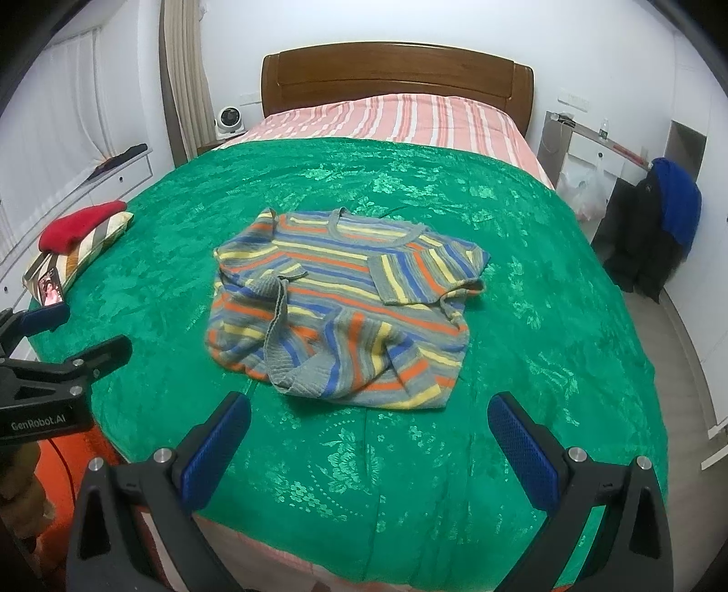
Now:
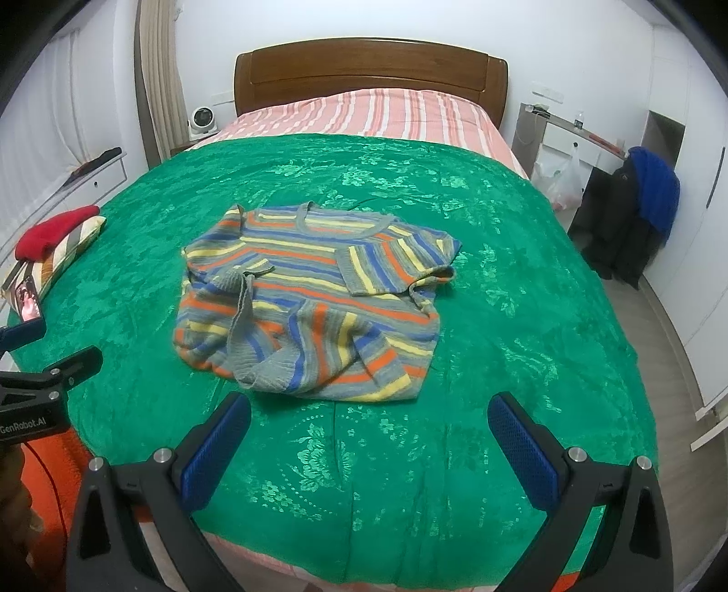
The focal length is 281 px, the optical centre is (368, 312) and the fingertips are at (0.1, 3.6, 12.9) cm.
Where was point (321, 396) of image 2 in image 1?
[353, 402]
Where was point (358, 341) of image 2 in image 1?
[392, 350]
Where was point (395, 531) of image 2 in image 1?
[416, 534]
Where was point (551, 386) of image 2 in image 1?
[571, 400]
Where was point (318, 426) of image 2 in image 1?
[349, 431]
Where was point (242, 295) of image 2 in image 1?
[279, 300]
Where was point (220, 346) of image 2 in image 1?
[254, 349]
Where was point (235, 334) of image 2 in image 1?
[272, 339]
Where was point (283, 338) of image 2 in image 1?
[317, 344]
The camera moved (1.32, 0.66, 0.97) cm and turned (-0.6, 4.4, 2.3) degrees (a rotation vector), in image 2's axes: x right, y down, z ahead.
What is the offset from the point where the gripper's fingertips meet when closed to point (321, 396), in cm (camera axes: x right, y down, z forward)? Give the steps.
In image 1: (353, 402)
Lens distortion: too large to triangulate
Depth by eye ≈ 25.7 cm
Right of the camera ≈ -4.5 cm
Down from the camera ≈ 7.9 cm
From the fingertips = (right, down, depth) - fingertips = (-4.5, 7.9, 25.7) - (0.1, 3.6, 12.9) = (-4.6, 4.3, 12.8) cm
Is that point where the fingertips would close? no
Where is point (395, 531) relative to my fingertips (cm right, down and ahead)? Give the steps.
In image 1: (416, 534)
Lens distortion: too large to triangulate
Depth by eye ≈ 18.5 cm
Right of the camera ≈ 2.3 cm
Down from the camera ≈ 18.6 cm
From the fingertips = (right, down, depth) - fingertips = (2.3, 18.6, 18.5) - (0.1, 3.6, 12.9) = (2.2, 15.0, 5.6) cm
Is that point where the fingertips would close? no
